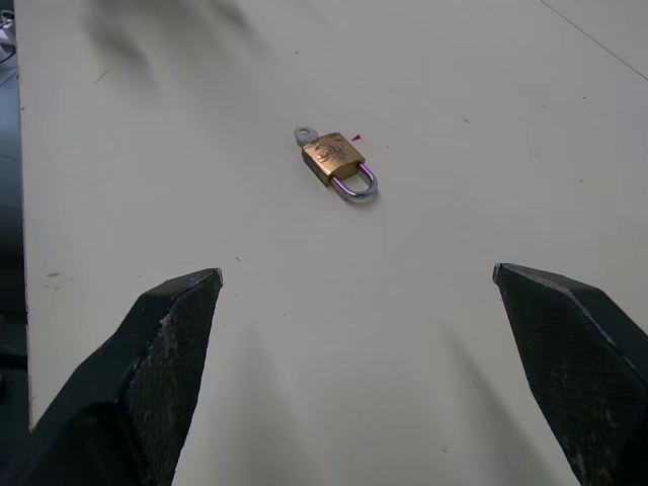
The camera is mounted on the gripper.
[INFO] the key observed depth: 21.7 cm
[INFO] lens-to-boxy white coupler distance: Not in the image
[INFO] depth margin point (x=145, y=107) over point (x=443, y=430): 8.5 cm
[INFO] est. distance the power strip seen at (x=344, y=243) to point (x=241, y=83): Can't see any power strip
